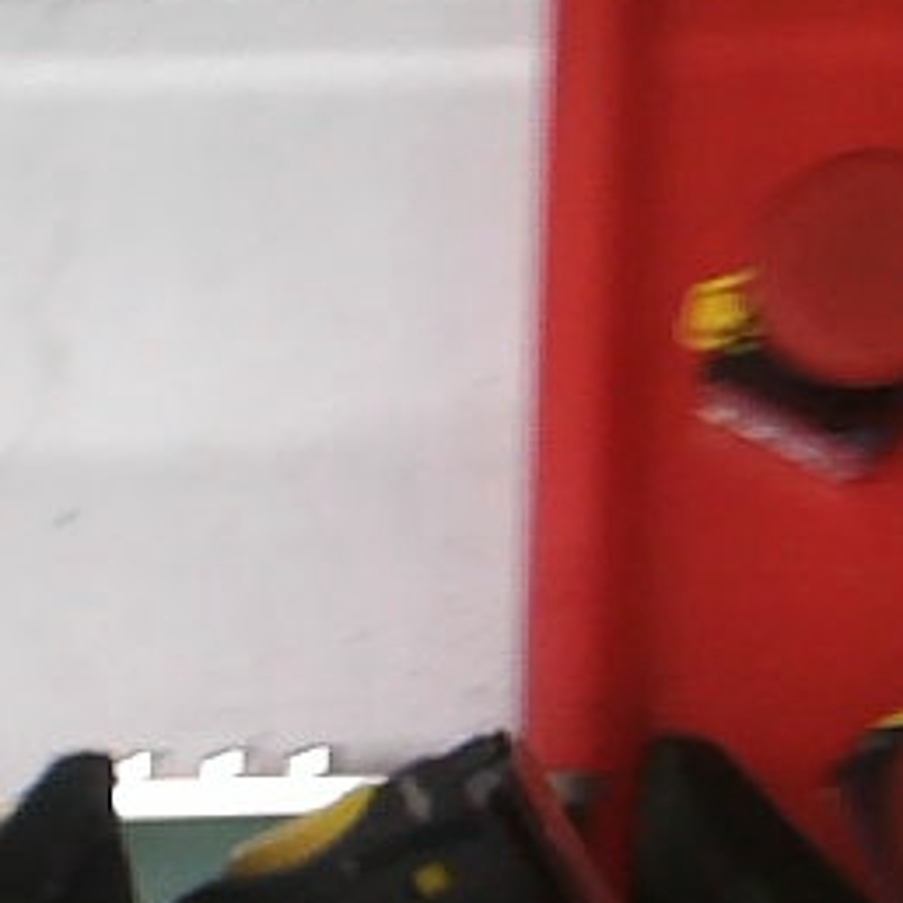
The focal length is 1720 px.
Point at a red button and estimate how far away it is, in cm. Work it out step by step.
Location: (873, 239)
Edge pixels: (871, 152), (871, 383)
Size in pixels = 383 - 152 = 231 px
True size ≈ 3.7 cm
Distance = focal length * true size / size in pixels = 1720 * 3.7 / 231 = 27.5 cm
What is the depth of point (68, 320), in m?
0.363
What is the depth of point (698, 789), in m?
0.105
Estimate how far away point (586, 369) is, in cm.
31.6
